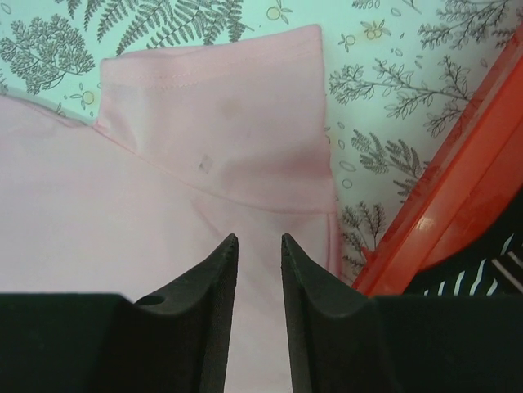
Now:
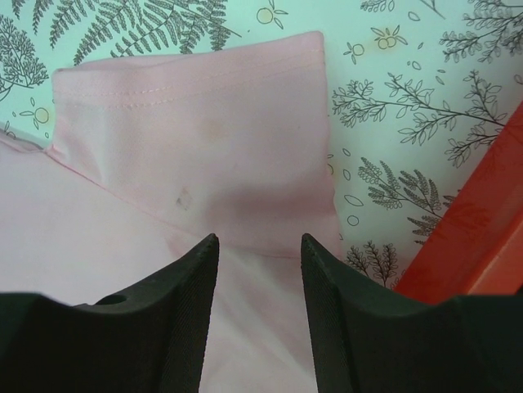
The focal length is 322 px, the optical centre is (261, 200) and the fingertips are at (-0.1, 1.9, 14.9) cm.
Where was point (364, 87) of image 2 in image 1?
[356, 70]
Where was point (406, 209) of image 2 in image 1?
[392, 173]
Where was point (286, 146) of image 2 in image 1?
[290, 121]
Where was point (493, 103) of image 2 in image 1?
[463, 83]
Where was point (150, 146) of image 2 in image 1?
[178, 120]
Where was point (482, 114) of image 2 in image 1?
[454, 92]
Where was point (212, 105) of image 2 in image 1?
[230, 86]
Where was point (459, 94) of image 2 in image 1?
[435, 76]
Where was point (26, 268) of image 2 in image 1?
[72, 226]
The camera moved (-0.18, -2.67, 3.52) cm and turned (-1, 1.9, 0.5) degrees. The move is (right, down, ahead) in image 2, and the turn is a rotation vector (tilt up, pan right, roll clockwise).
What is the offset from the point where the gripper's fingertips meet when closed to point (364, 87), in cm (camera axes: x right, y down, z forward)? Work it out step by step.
In image 1: (356, 70)
Lens distortion: small
Corrected for the turn = (356, 70) rotated by (1, -1.9, -0.5) degrees = (344, 64)
Parallax in y = 64 - 87 = -23 px
Pixels from centre = 64 - 200 = -136 px
Depth = (focal length · move down - pixels from centre · move ahead) / parallax = (322 · (-2.67) - (-136) · 3.52) / (-23) = (-859.74 - (-478.72)) / (-23) = -381.02 / (-23) = 16.6 cm
Right of the camera = (x - centre x) · depth / focal length = (364 - 261) · 16.6 / 322 = 5.3 cm
Down from the camera = (y - centre y) · depth / focal length = (87 - 200) · 16.6 / 322 = -5.8 cm
Offset = (right, down, depth) - fingertips = (5.3, -5.8, 16.6) - (-0.1, 1.9, 14.9) = (5.4, -7.7, 1.7) cm
Would closing now pinch that exact spot? no
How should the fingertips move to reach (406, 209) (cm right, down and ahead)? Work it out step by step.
In image 1: (392, 173)
Lens distortion: small
Corrected for the turn = (392, 173) rotated by (1, -1.9, -0.5) degrees = (380, 167)
Parallax in y = 167 - 209 = -42 px
Pixels from centre = 167 - 200 = -33 px
Depth = (focal length · move down - pixels from centre · move ahead) / parallax = (322 · (-2.67) - (-33) · 3.52) / (-42) = (-859.74 - (-116.16)) / (-42) = -743.58 / (-42) = 17.7 cm
Right of the camera = (x - centre x) · depth / focal length = (406 - 261) · 17.7 / 322 = 8.0 cm
Down from the camera = (y - centre y) · depth / focal length = (209 - 200) · 17.7 / 322 = 0.5 cm
Offset = (right, down, depth) - fingertips = (8.0, 0.5, 17.7) - (-0.1, 1.9, 14.9) = (8.1, -1.4, 2.8) cm
Would closing now pinch that exact spot? no
